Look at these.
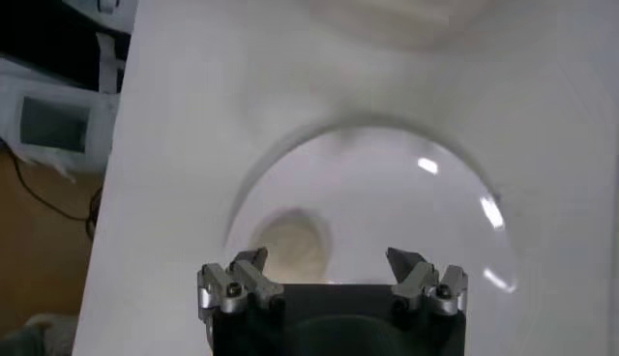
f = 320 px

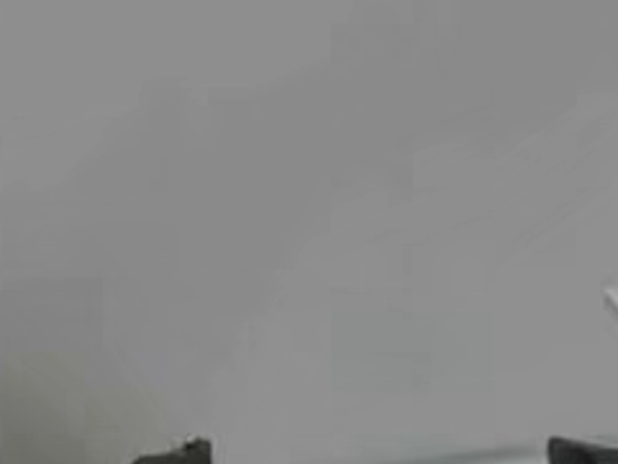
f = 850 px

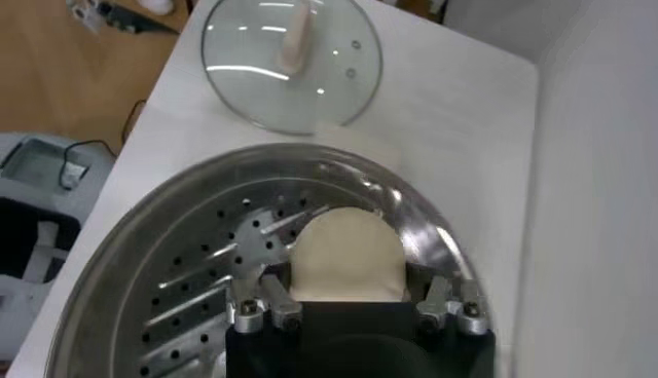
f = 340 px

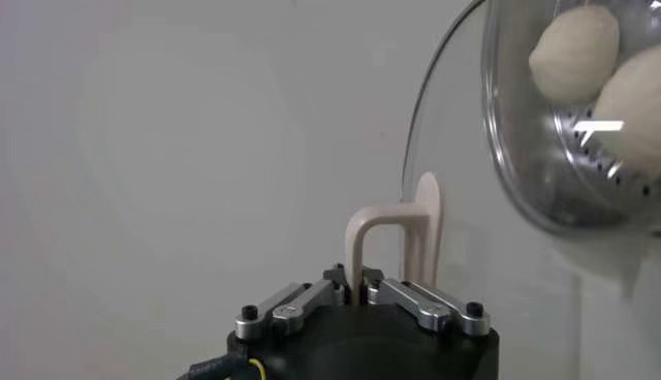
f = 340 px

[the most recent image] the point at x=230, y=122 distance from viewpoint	23.9 in
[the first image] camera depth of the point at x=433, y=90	14.6 in
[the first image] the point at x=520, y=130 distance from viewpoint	14.7 in
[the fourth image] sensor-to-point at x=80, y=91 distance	25.1 in
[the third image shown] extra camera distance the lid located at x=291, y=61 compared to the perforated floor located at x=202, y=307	8.4 in
